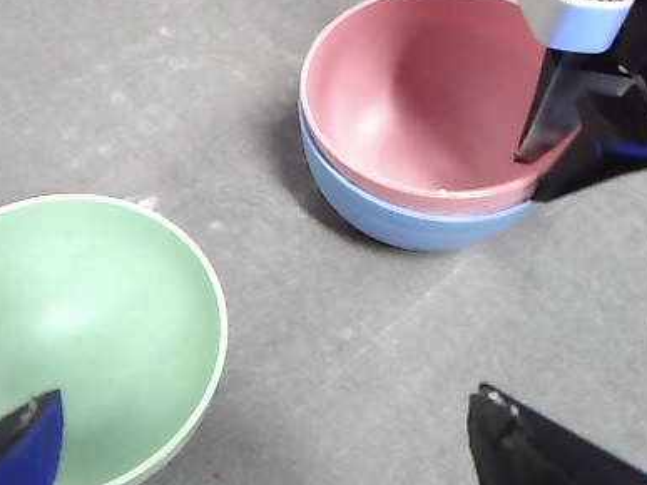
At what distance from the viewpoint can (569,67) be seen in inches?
12.42

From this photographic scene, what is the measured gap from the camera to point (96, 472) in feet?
1.10

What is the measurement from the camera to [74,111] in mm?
490

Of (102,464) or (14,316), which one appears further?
(14,316)

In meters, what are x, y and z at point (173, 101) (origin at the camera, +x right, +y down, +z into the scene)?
(-0.101, -0.095, 0.504)

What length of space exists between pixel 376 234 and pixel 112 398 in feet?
0.55

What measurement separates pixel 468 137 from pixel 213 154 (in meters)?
0.16

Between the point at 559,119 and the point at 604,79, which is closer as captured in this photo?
the point at 604,79

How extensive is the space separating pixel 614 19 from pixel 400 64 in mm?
205

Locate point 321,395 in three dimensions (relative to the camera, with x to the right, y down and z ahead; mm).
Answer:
(-1, 81, 400)

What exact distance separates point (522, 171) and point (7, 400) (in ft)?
0.97

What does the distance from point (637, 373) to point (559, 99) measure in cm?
17.7

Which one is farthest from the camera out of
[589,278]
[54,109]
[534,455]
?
[54,109]

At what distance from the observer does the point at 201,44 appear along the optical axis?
53.6 cm

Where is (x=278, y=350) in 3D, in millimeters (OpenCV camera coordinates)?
(-25, 59, 411)

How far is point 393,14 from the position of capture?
0.43 meters

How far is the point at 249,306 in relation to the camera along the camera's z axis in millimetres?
425

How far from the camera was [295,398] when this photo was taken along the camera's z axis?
0.40 meters

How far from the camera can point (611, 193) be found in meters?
0.49

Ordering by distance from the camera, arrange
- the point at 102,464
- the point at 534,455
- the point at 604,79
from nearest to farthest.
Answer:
the point at 534,455 < the point at 604,79 < the point at 102,464

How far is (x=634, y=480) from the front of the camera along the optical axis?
3.85 inches

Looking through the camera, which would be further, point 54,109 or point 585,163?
point 54,109

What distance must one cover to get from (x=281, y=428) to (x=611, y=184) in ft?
0.87
